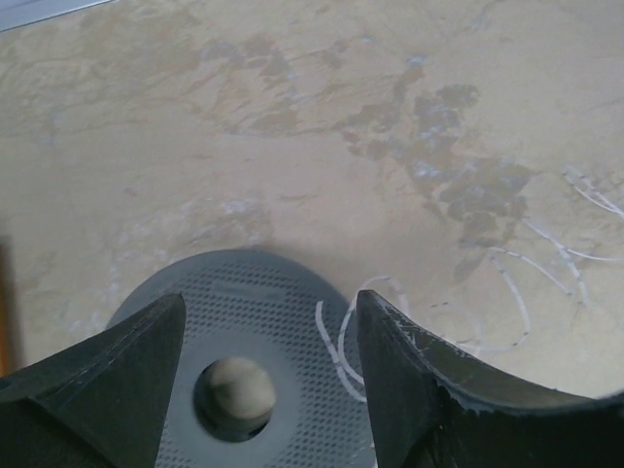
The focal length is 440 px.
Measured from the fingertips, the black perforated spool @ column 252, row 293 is 15.6 centimetres away.
